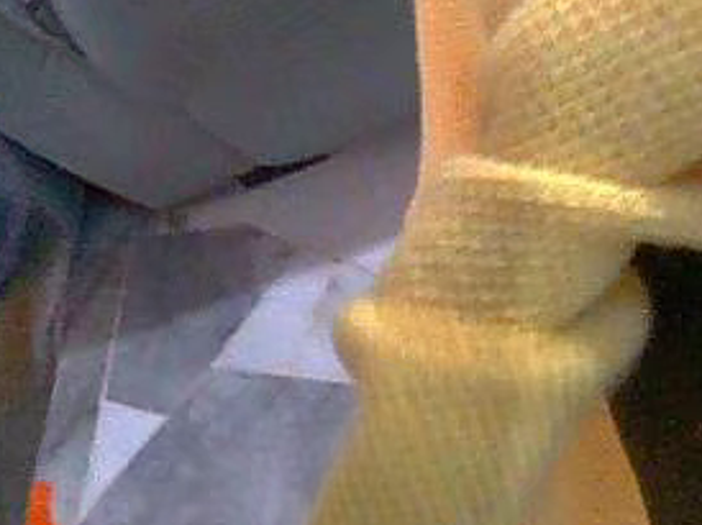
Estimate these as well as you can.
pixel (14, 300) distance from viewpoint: 3 in
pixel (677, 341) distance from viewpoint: 3 in
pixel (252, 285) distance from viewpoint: 43 in
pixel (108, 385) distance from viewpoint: 44 in
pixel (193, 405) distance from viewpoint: 41 in
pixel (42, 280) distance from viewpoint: 4 in
